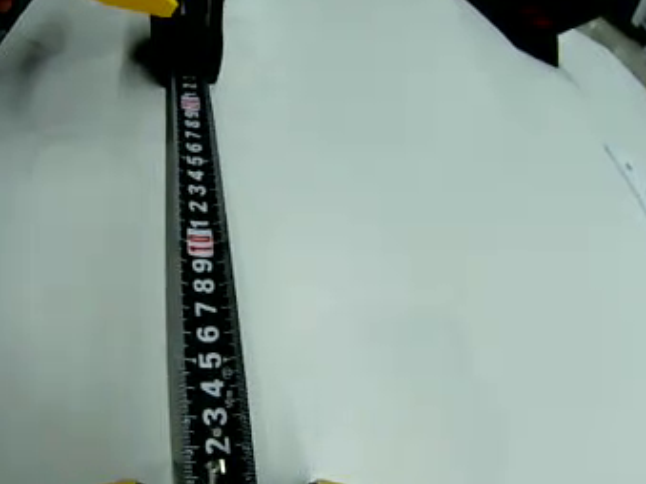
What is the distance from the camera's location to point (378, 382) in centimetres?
15.3

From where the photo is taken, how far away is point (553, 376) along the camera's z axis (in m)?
0.176

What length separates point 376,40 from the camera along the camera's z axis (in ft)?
1.026

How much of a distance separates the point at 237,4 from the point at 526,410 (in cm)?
36.2

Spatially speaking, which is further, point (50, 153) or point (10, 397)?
point (50, 153)

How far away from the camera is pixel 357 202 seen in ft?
0.663

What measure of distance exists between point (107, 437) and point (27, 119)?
0.201 meters

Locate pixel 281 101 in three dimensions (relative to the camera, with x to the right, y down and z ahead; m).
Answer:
(-0.022, -0.086, 0.236)

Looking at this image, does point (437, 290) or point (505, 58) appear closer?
point (437, 290)

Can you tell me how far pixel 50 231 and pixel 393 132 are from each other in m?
0.199

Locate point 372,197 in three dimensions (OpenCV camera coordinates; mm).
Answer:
(26, -23, 207)

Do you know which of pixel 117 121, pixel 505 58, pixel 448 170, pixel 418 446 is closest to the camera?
pixel 418 446

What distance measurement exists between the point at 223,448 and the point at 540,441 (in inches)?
5.78

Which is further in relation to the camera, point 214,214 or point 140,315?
point 214,214

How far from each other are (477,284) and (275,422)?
119 millimetres

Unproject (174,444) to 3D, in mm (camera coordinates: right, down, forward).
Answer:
(-49, 70, 119)

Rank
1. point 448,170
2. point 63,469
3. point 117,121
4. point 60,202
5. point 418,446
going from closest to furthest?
point 63,469
point 418,446
point 60,202
point 117,121
point 448,170

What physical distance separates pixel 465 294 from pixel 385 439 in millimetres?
81

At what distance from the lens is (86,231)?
0.523 ft

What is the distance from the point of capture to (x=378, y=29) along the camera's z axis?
328 mm

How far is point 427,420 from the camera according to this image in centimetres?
14.9

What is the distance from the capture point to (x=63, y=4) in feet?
0.979

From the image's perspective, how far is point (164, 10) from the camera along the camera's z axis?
6.53 inches
